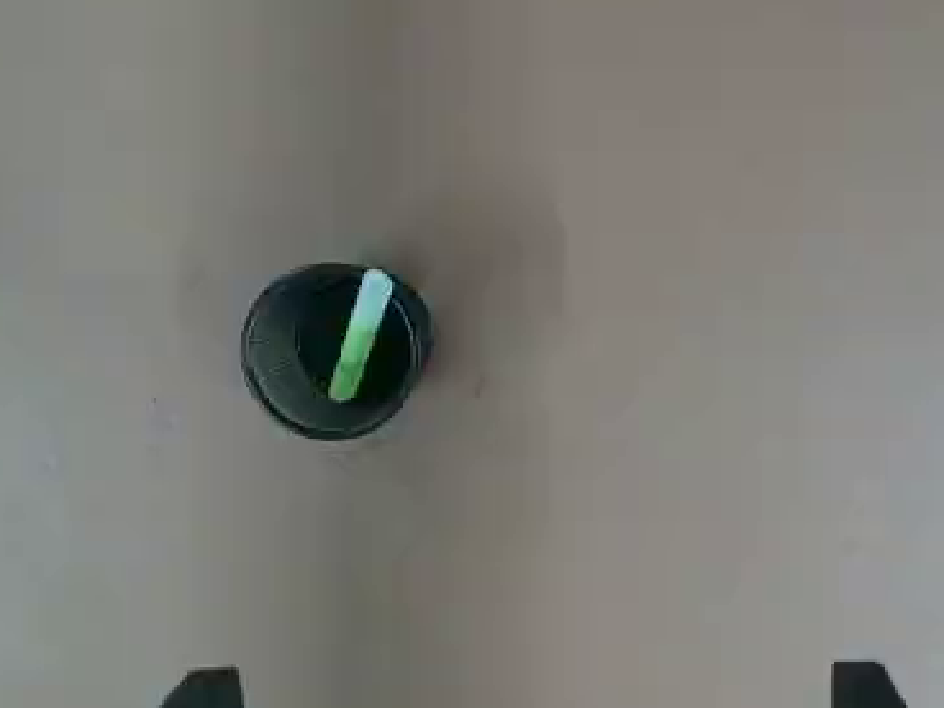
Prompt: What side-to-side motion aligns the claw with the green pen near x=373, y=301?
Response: left by 4.2 inches

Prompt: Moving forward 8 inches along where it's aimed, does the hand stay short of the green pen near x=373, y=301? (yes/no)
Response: yes

